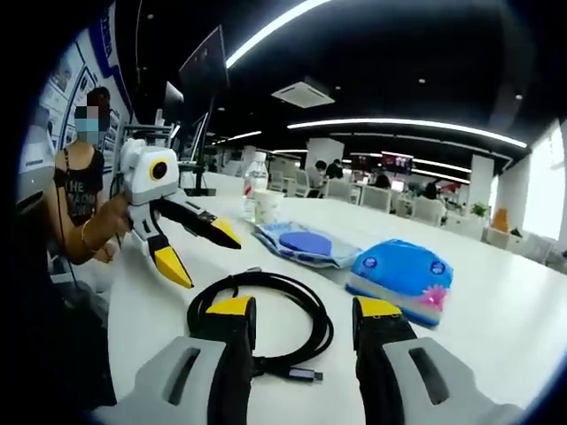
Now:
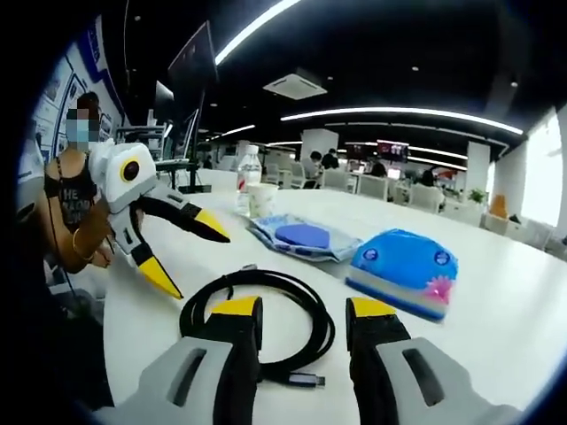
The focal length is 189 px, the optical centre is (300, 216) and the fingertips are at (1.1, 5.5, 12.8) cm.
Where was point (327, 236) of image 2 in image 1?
[329, 244]
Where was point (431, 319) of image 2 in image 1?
[426, 325]
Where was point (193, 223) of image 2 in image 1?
[209, 229]
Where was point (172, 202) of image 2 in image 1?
[191, 208]
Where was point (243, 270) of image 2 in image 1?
[248, 272]
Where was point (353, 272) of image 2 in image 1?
[353, 278]
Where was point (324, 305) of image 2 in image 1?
[325, 307]
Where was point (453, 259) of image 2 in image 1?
[448, 269]
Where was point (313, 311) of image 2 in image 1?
[313, 312]
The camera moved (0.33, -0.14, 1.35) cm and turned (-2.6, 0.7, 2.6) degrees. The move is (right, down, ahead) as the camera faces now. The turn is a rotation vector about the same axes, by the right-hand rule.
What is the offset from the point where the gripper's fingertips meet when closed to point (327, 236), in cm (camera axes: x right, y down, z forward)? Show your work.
In image 1: (329, 244)
Lens distortion: small
Without the rotation = (329, 244) rotated by (2.6, -0.7, -2.6) degrees = (328, 234)
Parallax in y = 234 - 236 = -2 px, too small to triangulate
Estimated depth ≈ 32.5 cm
Right of the camera ≈ 4.7 cm
Down from the camera ≈ 3.6 cm
From the fingertips = (right, down, depth) - fingertips = (4.7, 3.6, 32.5) - (1.1, 5.5, 12.8) = (3.6, -1.9, 19.7) cm
Between the fingers? no
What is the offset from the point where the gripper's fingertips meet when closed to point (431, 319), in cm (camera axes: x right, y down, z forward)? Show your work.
In image 1: (426, 325)
Lens distortion: large, but it mostly cancels out here
Without the rotation = (426, 325) rotated by (2.6, -0.7, -2.6) degrees = (424, 308)
Parallax in y = 308 - 319 = -11 px
Pixels from centre = 308 - 216 = 92 px
Depth = (focal length · move down - pixels from centre · move ahead) / parallax = (189 · (-0.14) - 92 · 1.35) / (-11) = (-26.46 - 124.2) / (-11) = -150.66 / (-11) = 13.7 cm
Right of the camera ≈ 13.5 cm
Down from the camera ≈ 10.6 cm
From the fingertips = (right, down, depth) - fingertips = (13.5, 10.6, 13.7) - (1.1, 5.5, 12.8) = (12.4, 5.1, 0.9) cm
Between the fingers? no
